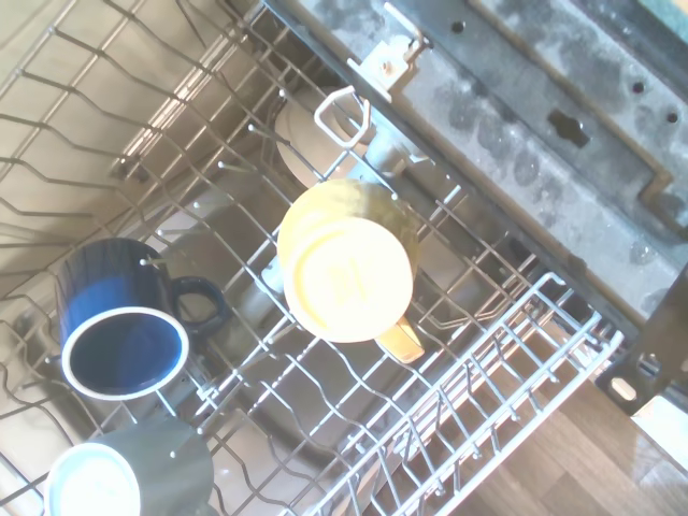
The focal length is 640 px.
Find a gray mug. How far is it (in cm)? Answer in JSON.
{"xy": [129, 473], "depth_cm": 42.7}
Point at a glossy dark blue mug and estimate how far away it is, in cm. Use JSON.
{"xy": [118, 333], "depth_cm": 47.3}
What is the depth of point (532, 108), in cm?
29.1
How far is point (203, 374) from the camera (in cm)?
53.1
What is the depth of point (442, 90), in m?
0.296
